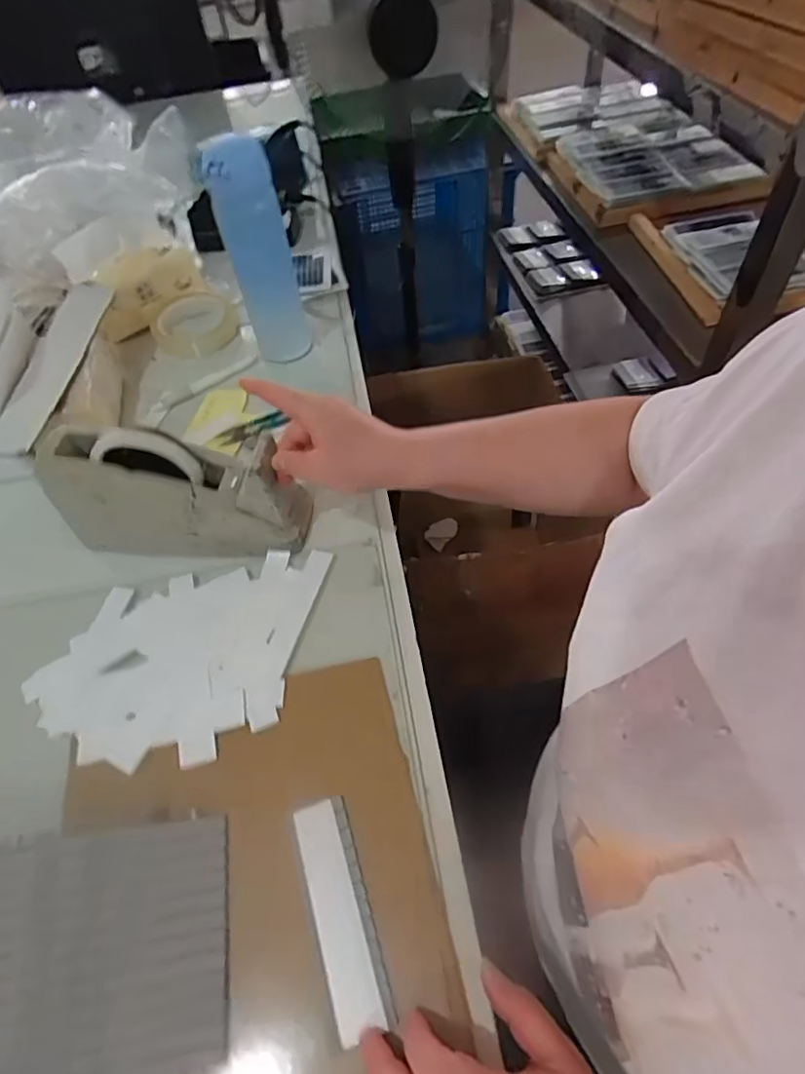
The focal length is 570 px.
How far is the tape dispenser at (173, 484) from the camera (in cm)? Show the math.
Edge pixels: (41, 488), (311, 497)
Actual size: about 23.8 cm
Size in pixels = sqrt((311 - 41)^2 + (497 - 488)^2) = 270 px
Distance from the camera = focal length * actual size / size in pixels = 570 * 23.8 / 270 = 50.2 cm
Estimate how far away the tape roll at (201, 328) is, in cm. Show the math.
Edge pixels: (151, 325), (240, 325)
Actual size: about 11.5 cm
Size in pixels = 240 - 151 = 89 px
Distance from the camera = focal length * actual size / size in pixels = 570 * 11.5 / 89 = 73.7 cm
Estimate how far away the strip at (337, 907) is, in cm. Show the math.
Edge pixels: (315, 802), (368, 1026)
Actual size: about 14.2 cm
Size in pixels = sqrt((368 - 315)^2 + (1026 - 802)^2) = 230 px
Distance from the camera = focal length * actual size / size in pixels = 570 * 14.2 / 230 = 35.2 cm
